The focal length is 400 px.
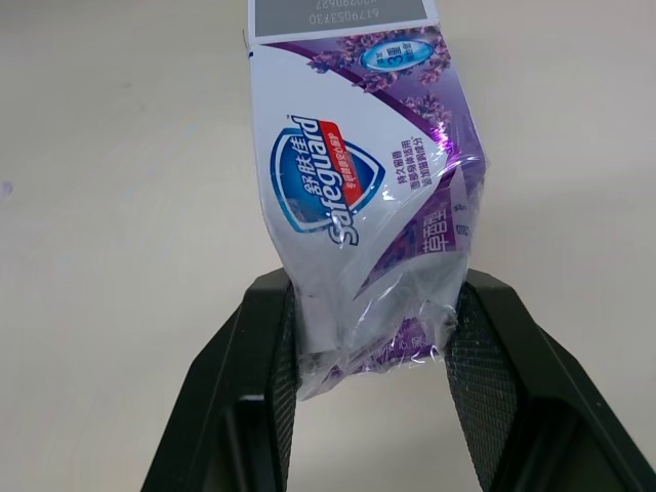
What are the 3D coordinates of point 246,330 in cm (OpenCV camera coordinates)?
(-1.4, 1.5, 7.0)

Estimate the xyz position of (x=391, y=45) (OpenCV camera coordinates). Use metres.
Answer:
(0.017, -0.055, 0.108)

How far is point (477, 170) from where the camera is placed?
0.090 meters

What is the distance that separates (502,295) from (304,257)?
40mm

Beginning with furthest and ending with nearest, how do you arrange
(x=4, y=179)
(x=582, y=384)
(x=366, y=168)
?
1. (x=4, y=179)
2. (x=366, y=168)
3. (x=582, y=384)

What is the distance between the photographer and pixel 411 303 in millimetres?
84

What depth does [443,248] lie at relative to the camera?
85mm

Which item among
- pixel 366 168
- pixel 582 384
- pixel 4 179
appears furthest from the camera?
pixel 4 179

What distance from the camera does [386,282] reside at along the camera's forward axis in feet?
0.274

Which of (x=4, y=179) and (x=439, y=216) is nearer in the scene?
(x=439, y=216)

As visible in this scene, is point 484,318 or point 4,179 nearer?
point 484,318

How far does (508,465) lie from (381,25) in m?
0.110

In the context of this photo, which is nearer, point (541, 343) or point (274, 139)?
point (541, 343)

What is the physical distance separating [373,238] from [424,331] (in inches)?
0.93

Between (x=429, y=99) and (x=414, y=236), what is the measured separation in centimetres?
3.8

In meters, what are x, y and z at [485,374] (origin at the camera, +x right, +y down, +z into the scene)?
(0.028, 0.023, 0.071)

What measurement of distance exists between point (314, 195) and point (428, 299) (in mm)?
33

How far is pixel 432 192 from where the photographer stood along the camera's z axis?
0.281ft

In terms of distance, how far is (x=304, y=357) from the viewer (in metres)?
0.085

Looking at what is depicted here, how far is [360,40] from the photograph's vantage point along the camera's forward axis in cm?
10.9

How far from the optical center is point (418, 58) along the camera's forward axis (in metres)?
0.106

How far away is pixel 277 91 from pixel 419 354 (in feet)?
0.240

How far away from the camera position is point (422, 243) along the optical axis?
0.085 metres
